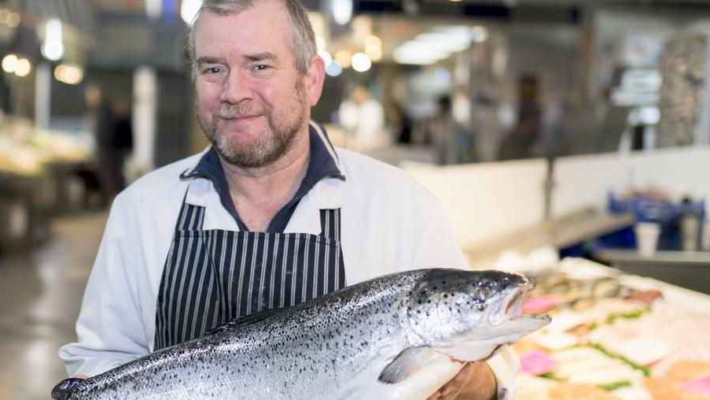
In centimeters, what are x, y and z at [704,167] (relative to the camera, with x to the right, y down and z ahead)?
(273, -25, 754)

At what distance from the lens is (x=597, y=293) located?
511 cm

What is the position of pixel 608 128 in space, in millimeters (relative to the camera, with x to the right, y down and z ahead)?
(3151, -884, 11888)

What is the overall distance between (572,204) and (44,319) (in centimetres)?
490

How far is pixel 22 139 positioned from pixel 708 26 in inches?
429

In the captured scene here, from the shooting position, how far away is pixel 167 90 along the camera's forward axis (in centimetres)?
2544

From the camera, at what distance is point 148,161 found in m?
25.7

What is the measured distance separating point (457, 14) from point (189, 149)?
40.1ft

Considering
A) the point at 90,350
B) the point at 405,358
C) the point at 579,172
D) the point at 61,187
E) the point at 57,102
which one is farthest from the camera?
the point at 57,102

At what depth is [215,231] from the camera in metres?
2.17

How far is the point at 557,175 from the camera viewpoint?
24.4 ft

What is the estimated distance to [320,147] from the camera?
2.27m

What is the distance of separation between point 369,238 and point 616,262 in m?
4.89

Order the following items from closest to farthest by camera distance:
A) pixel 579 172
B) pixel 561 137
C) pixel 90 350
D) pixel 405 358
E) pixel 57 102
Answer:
pixel 405 358, pixel 90 350, pixel 579 172, pixel 561 137, pixel 57 102

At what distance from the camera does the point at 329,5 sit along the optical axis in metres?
12.3

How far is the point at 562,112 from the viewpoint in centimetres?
1440

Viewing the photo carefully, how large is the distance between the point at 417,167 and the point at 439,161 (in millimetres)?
5114

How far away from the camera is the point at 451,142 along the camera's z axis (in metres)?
14.8

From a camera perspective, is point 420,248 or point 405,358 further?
point 420,248

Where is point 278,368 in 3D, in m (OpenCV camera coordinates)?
(-0.16, 0.34, 1.86)

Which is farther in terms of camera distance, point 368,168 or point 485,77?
point 485,77

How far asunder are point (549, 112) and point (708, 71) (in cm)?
644

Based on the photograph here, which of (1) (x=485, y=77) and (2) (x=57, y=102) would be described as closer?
(1) (x=485, y=77)
